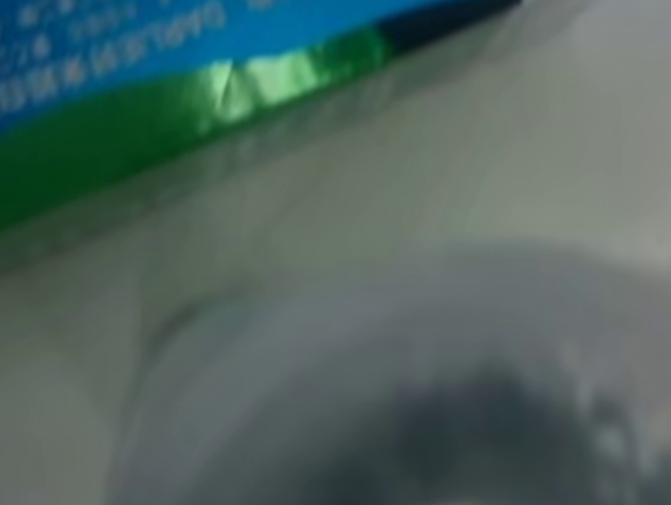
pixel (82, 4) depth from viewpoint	5.4 in
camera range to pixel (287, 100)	5.5 in
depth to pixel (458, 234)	7.0 in
